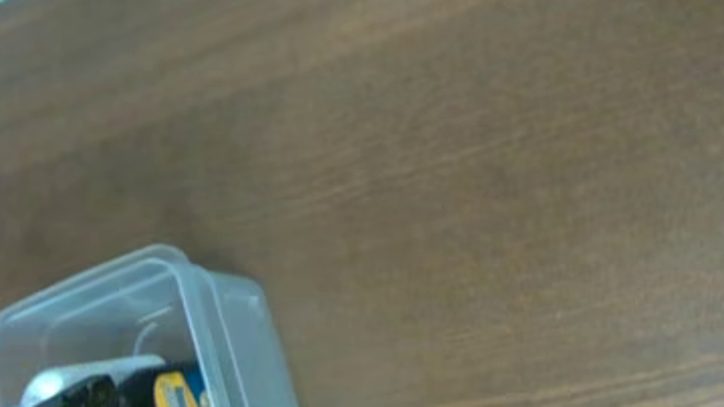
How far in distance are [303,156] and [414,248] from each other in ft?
0.33

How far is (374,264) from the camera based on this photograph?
16.59 inches

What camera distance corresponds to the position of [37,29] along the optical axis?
0.55 meters

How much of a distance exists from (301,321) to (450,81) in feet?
0.60

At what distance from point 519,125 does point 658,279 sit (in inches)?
4.86

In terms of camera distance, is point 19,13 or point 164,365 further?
point 19,13

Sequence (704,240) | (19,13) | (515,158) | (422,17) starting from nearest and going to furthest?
(704,240)
(515,158)
(422,17)
(19,13)

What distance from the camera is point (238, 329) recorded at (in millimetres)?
388

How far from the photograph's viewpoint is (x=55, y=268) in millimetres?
506

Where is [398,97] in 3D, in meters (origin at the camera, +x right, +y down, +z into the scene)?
(0.025, -0.070, 0.432)

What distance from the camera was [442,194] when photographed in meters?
0.41

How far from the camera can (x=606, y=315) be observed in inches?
14.50

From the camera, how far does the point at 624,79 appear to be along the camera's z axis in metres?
0.38

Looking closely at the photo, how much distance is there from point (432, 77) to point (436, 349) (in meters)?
0.17

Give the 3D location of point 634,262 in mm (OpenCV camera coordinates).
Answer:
(158, 35, 367)

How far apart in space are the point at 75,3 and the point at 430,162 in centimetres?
32.4

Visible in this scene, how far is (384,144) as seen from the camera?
0.43m

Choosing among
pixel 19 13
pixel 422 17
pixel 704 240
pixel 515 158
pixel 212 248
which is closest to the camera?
pixel 704 240

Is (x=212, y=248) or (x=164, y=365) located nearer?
(x=164, y=365)

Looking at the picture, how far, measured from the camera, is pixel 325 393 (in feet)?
1.38

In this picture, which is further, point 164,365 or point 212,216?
point 212,216

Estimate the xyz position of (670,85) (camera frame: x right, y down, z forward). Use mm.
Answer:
(186, -71, 372)

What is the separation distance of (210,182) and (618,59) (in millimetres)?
286
